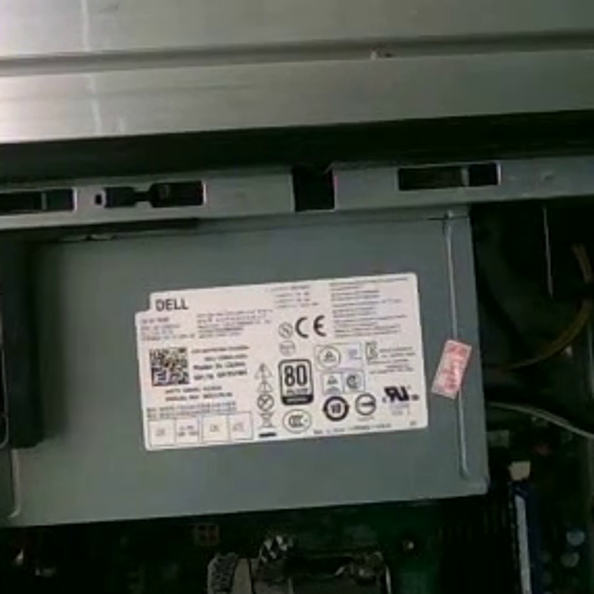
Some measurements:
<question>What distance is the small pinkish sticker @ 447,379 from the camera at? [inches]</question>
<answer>That's 8.8 inches.</answer>
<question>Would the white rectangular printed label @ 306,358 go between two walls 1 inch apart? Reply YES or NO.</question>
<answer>NO</answer>
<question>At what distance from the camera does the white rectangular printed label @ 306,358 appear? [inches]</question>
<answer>Roughly 8.8 inches from the viewpoint.</answer>
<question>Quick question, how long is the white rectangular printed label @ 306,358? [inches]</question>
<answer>Roughly 3.0 inches.</answer>
